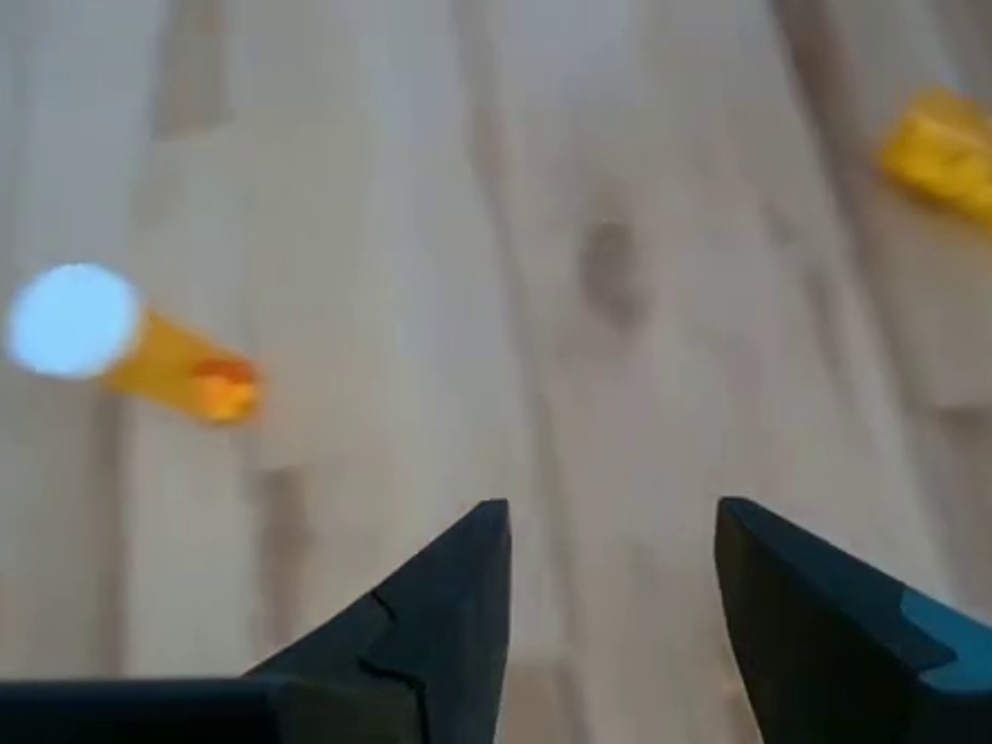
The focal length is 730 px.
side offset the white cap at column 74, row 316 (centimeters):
12 left
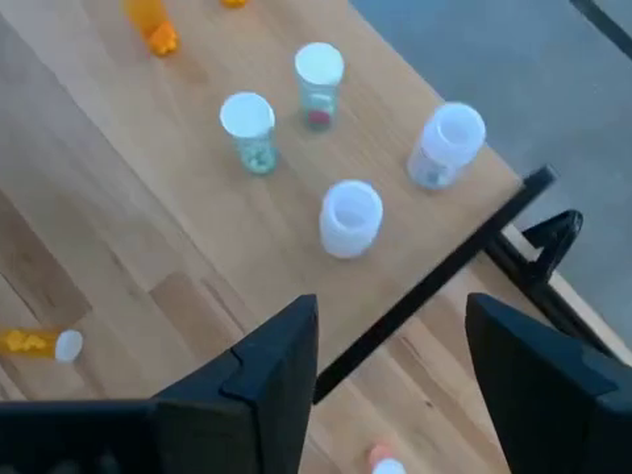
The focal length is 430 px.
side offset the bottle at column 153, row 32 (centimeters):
14 left
